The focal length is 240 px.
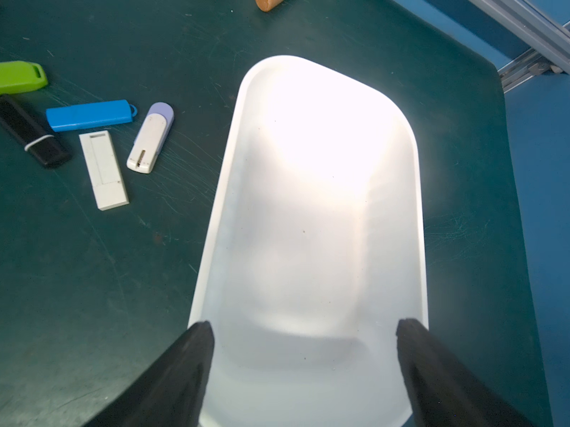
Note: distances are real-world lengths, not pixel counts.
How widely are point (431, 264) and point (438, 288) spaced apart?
2.6cm

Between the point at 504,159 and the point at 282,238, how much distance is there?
1.408 ft

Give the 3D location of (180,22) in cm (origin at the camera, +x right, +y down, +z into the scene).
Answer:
(-10.9, -18.7, 25.2)

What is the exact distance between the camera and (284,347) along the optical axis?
0.687 feet

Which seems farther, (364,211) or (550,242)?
(550,242)

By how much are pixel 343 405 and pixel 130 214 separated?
0.702ft

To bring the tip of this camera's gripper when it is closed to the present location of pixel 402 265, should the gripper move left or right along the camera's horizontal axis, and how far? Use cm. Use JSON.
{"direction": "right", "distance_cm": 9.9}

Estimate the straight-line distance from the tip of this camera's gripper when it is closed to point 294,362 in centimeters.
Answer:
13.2

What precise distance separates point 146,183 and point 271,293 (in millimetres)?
137

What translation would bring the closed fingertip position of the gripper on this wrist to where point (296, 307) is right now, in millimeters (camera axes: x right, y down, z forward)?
(5, 31, 124)

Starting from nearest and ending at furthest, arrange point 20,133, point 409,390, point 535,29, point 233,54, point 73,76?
point 409,390 < point 20,133 < point 73,76 < point 233,54 < point 535,29

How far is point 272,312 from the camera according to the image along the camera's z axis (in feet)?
0.696

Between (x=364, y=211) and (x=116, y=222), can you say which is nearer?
(x=116, y=222)

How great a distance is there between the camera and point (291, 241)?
0.232 metres

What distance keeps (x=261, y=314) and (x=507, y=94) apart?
25.95 inches

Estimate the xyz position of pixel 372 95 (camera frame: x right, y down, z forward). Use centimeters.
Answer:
(8.3, -10.4, 21.9)

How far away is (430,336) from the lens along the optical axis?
0.263 feet

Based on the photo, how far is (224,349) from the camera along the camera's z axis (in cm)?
19.2

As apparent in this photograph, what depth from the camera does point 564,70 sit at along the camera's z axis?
39.0 cm

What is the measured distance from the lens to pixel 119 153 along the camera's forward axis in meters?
0.206

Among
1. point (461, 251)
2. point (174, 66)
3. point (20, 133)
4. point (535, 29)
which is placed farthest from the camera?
point (535, 29)

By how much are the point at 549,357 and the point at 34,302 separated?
0.571 meters

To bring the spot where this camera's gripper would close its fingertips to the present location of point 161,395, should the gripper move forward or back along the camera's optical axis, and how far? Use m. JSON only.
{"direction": "back", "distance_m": 0.029}

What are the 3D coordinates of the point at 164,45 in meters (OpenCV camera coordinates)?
(-0.119, -0.156, 0.241)

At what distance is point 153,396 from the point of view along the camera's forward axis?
0.065m

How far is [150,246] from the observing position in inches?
7.75

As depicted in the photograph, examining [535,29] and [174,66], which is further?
[535,29]
